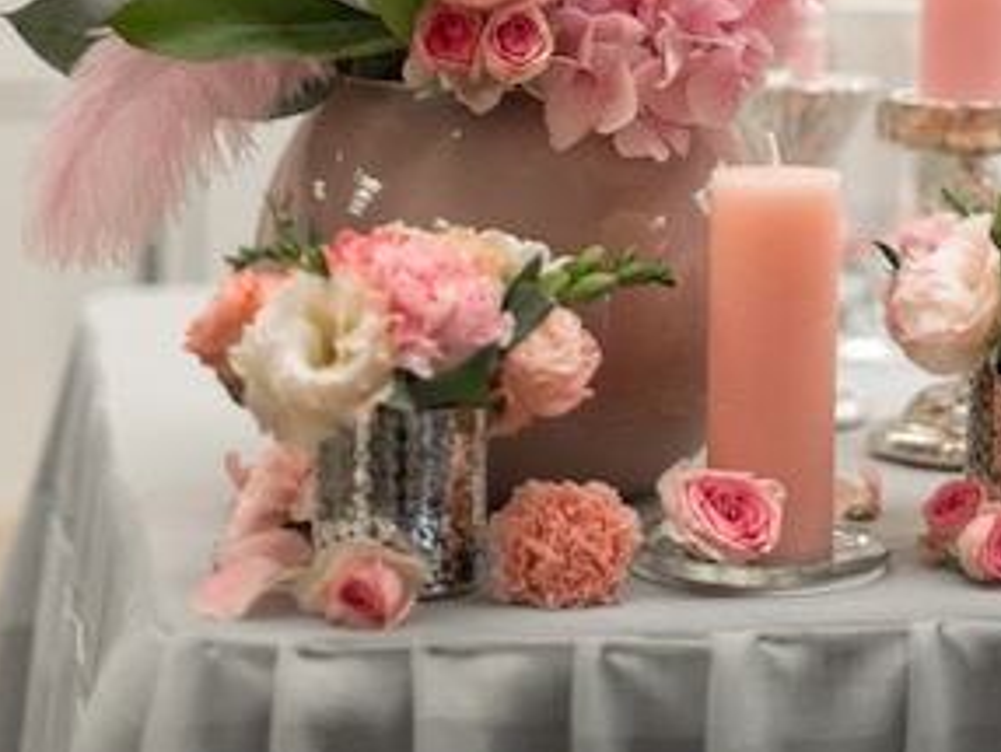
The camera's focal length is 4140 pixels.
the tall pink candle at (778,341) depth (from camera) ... 2.14 metres
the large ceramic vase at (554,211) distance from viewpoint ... 2.26 metres
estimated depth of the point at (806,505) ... 2.14 metres
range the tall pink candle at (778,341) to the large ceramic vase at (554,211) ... 0.19 metres
